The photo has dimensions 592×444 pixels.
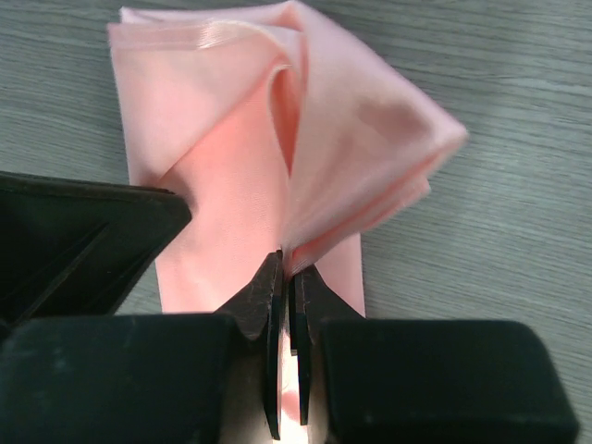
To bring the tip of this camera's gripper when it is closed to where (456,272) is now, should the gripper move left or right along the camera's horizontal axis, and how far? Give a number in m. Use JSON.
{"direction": "right", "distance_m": 0.072}

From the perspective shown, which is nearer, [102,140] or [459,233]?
[459,233]

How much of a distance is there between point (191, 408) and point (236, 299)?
5.9 centimetres

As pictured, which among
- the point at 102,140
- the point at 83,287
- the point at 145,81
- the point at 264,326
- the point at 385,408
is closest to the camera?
the point at 385,408

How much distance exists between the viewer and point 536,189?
5.41 inches

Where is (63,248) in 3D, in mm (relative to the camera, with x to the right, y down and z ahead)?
(-79, 9, 122)

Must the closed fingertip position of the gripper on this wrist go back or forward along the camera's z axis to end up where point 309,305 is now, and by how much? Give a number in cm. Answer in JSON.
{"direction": "back", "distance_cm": 5.8}

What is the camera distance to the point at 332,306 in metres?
0.091

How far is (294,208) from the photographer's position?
0.147 m

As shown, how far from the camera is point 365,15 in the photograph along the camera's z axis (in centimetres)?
12.9

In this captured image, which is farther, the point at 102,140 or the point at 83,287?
the point at 102,140

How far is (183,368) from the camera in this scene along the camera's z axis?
36 millimetres

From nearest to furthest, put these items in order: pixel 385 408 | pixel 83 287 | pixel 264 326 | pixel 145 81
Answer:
pixel 385 408 < pixel 264 326 < pixel 83 287 < pixel 145 81

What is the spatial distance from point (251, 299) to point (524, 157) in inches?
4.47

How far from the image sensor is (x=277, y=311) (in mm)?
98

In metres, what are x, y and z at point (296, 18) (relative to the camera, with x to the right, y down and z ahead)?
(0.000, -0.075, 0.132)

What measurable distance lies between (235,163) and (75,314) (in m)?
0.083

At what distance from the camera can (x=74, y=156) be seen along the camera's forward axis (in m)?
0.179

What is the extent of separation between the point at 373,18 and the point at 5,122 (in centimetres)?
18.4

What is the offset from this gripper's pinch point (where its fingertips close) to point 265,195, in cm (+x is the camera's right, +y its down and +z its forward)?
(-1.1, -2.9, 0.9)

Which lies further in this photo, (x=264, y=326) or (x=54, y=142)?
(x=54, y=142)

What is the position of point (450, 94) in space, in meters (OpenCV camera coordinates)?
(0.057, -0.047, 0.132)

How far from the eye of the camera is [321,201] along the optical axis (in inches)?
5.75

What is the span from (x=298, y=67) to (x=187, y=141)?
57 millimetres

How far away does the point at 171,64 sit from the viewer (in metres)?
0.146

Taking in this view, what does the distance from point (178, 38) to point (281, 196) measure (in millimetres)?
74

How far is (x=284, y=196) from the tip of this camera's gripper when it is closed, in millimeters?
29
